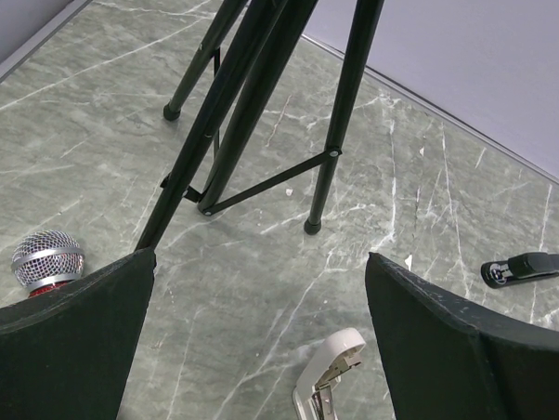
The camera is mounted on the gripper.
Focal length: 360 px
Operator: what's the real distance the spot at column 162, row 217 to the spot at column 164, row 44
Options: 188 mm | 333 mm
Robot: 333 mm
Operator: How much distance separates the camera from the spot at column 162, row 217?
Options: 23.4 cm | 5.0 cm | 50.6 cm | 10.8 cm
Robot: 23.4 cm
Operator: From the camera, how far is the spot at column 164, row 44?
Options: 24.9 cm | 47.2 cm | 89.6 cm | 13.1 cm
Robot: 47.2 cm
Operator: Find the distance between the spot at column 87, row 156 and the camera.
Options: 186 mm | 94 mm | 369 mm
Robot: 369 mm
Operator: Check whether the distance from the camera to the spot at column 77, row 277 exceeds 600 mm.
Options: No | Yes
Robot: No
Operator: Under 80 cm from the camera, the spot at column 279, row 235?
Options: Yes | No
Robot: Yes
